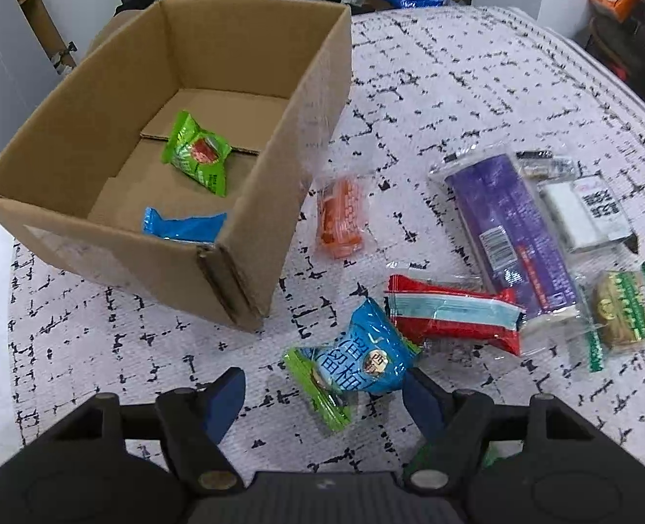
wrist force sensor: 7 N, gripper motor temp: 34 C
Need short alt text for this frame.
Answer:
A black gripper reaches toward wrapped snacks scattered beside a cardboard box.
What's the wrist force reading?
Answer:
7 N
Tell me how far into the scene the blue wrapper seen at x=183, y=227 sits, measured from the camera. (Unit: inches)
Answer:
7.4 inches
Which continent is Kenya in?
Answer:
Kenya is in Africa.
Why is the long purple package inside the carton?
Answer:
It isn't in the carton; the purple package is lying on the patterned surface.
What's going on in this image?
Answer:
A two-fingered gripper is positioned around a shiny packet on a black-and-white patterned surface, with other packaged items and a box nearby.
